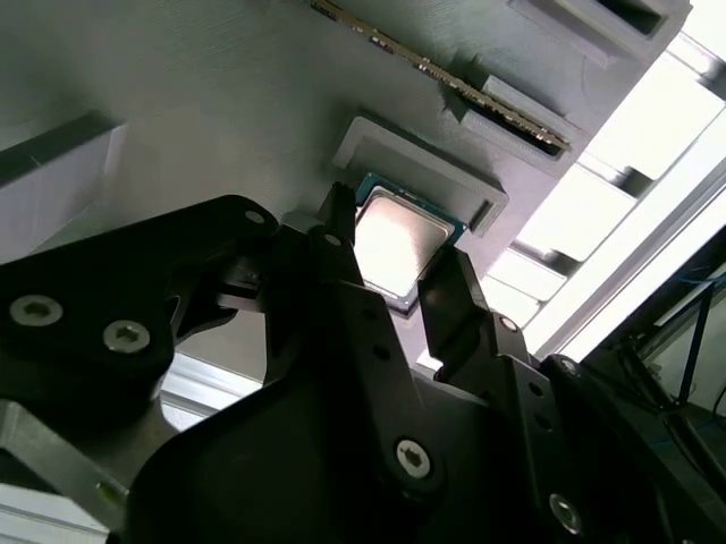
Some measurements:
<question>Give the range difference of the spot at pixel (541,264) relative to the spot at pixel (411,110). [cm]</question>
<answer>3.9</answer>
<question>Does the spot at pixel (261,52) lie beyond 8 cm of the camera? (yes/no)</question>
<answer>yes</answer>
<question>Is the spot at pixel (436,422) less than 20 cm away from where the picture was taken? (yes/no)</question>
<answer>yes</answer>
